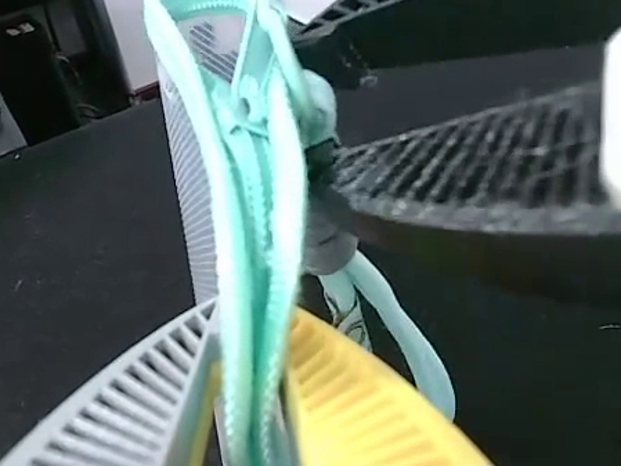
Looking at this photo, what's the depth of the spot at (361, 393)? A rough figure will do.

It's 4 in away.

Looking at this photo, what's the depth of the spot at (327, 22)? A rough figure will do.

It's 5 in away.

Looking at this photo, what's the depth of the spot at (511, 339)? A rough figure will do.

It's 12 in away.

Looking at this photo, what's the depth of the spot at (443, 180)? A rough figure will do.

It's 3 in away.

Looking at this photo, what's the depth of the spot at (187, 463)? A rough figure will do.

It's 4 in away.

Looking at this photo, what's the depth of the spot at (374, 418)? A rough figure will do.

It's 3 in away.

